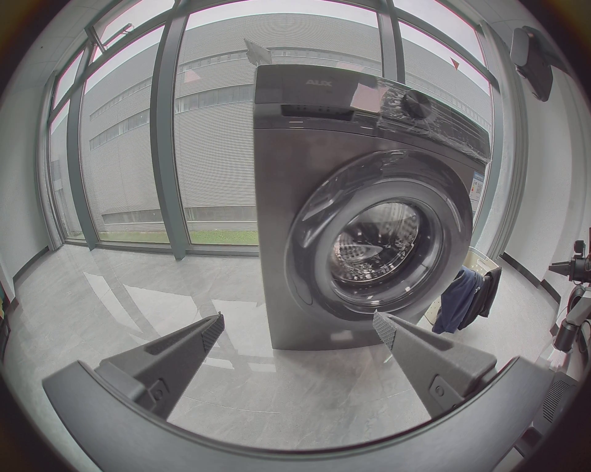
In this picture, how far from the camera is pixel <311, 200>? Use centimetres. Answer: 25.9 centimetres
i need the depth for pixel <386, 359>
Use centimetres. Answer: 49.5 centimetres
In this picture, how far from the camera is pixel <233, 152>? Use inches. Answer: 35.8 inches
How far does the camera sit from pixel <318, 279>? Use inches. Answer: 13.7 inches
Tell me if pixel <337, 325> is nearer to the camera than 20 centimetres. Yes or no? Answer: No
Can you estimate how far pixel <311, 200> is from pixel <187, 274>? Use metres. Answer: 1.054 metres
